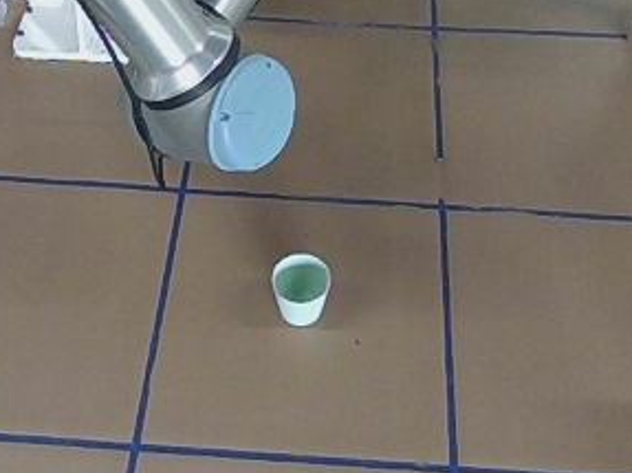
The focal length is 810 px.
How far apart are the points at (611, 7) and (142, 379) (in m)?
1.079
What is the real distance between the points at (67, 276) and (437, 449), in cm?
56.4
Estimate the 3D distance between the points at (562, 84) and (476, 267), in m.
0.417
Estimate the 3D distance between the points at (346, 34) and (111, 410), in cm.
78.2
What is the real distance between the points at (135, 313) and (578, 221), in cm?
66.7
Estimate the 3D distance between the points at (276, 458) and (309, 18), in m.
0.812
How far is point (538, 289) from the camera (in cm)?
115.1
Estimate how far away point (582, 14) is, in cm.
149.4
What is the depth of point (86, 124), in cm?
132.7
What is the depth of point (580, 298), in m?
1.152
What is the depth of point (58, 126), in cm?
132.8
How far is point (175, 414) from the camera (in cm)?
104.7
